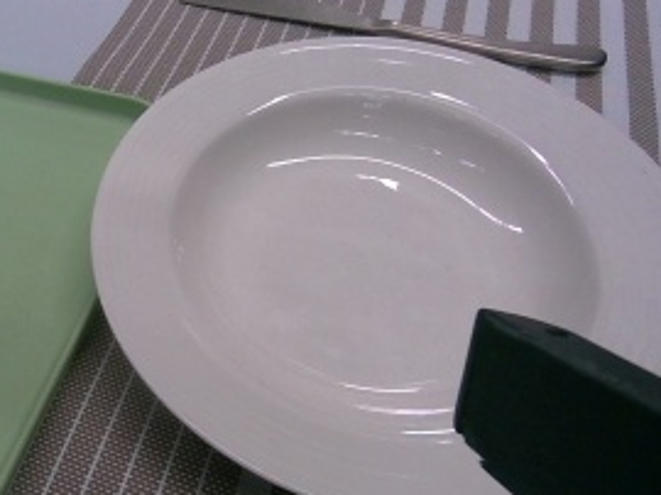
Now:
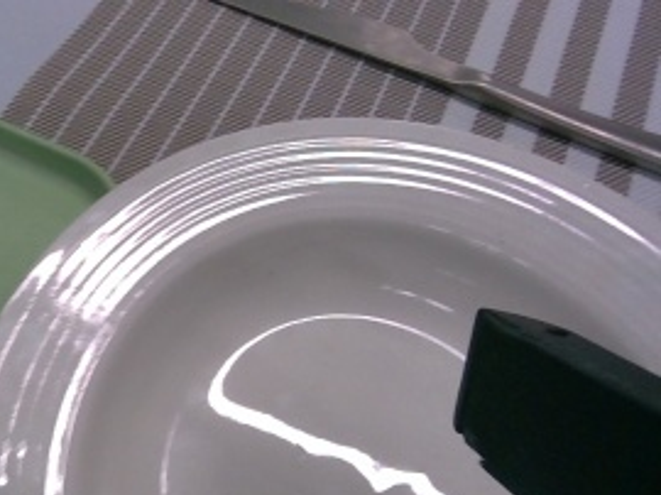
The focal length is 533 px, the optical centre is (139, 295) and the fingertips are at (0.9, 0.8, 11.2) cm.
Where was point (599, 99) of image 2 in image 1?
[475, 26]
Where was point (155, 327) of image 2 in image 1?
[199, 180]
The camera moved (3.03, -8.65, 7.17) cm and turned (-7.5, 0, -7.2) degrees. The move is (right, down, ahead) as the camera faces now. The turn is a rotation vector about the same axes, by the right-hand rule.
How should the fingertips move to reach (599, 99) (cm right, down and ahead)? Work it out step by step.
Same point in image 1: (475, 26)
Lens distortion: small
Without the rotation = (475, 26) rotated by (7.5, 0, 7.2) degrees = (538, -19)
Shift in y = -19 - 99 = -118 px
Pixels from centre = -19 - 295 = -314 px
Depth = (focal length * move down - pixels from centre * move ahead) / shift = (533 * (-8.65) - (-314) * 7.17) / (-118) = (-4610.45 - (-2251.38)) / (-118) = -2359.07 / (-118) = 20.0 cm
Right of the camera = (x - centre x) * depth / focal length = (599 - 139) * 20.0 / 533 = 17.3 cm
Down from the camera = (y - centre y) * depth / focal length = (99 - 295) * 20.0 / 533 = -7.4 cm
From the fingertips = (right, down, depth) - fingertips = (17.3, -7.4, 20.0) - (0.9, 0.8, 11.2) = (16.4, -8.2, 8.8) cm
Between the fingers? no
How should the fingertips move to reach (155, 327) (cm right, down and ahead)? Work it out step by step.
Same point in image 1: (199, 180)
Lens distortion: small
Without the rotation = (199, 180) rotated by (7.5, 0, 7.2) degrees = (220, 114)
Shift in y = 114 - 327 = -213 px
Pixels from centre = 114 - 295 = -181 px
Depth = (focal length * move down - pixels from centre * move ahead) / shift = (533 * (-8.65) - (-181) * 7.17) / (-213) = (-4610.45 - (-1297.77)) / (-213) = -3312.68 / (-213) = 15.6 cm
Right of the camera = (x - centre x) * depth / focal length = (155 - 139) * 15.6 / 533 = 0.5 cm
Down from the camera = (y - centre y) * depth / focal length = (327 - 295) * 15.6 / 533 = 0.9 cm
From the fingertips = (right, down, depth) - fingertips = (0.5, 0.9, 15.6) - (0.9, 0.8, 11.2) = (-0.4, 0.1, 4.4) cm
Between the fingers? no
